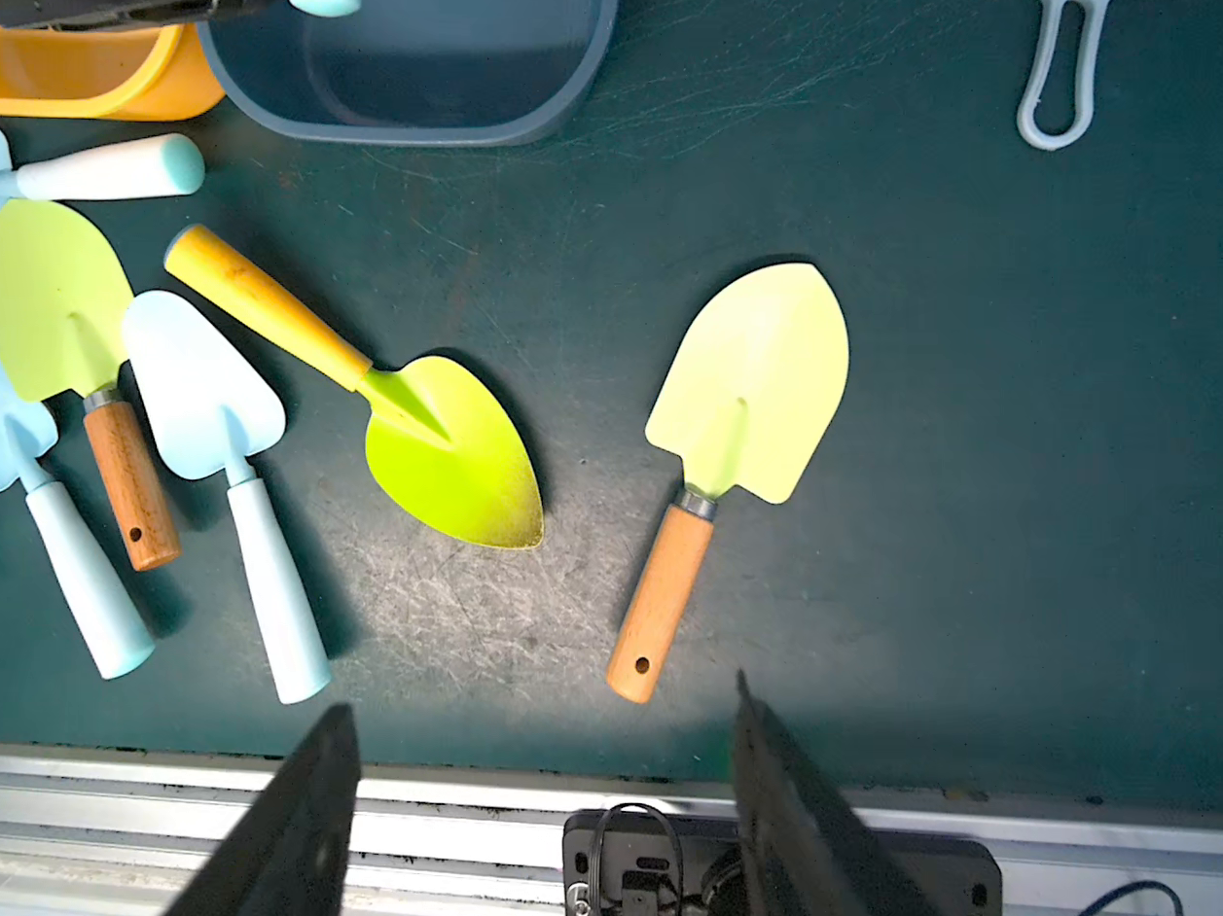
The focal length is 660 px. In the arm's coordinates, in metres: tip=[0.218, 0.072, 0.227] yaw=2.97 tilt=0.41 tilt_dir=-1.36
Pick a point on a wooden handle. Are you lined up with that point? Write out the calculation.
Wooden handle: pixel (126, 465)
Going straight down, the gripper lands at: (619, 457)
Gap right in the picture ≈ -0.245 m
Gap up in the picture ≈ -0.009 m
Picture right, in the arm's axes = (cos(yaw), sin(yaw)) = (cos(2.97), sin(2.97)) = (-0.985, 0.171)
Picture up, in the arm's axes = (-sin(yaw), cos(yaw)) = (-0.171, -0.985)
Move = gap right × picture right + gap up × picture up = -0.245 × (-0.985, 0.171) + (-0.009) × (-0.171, -0.985) = (0.243, -0.033) m
New position = tip + move = (0.218, 0.072) + (0.243, -0.033) = (0.461, 0.039) m
Distance to move = √(0.243² + (-0.033)²) = 0.245 m
Lined up (within 0.02 m)? 0.245 ≥ 0.02, so no
